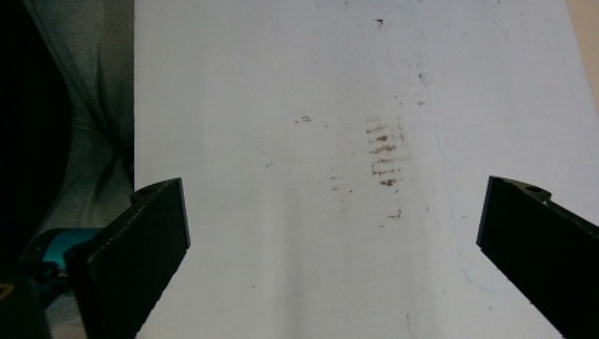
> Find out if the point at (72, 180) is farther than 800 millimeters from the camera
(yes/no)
no
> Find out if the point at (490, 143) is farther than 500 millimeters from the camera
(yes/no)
no
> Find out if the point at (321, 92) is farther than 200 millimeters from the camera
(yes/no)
yes
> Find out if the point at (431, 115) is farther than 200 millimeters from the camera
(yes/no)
yes
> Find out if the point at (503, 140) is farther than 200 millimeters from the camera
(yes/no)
yes
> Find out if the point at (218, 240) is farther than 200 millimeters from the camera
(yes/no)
yes
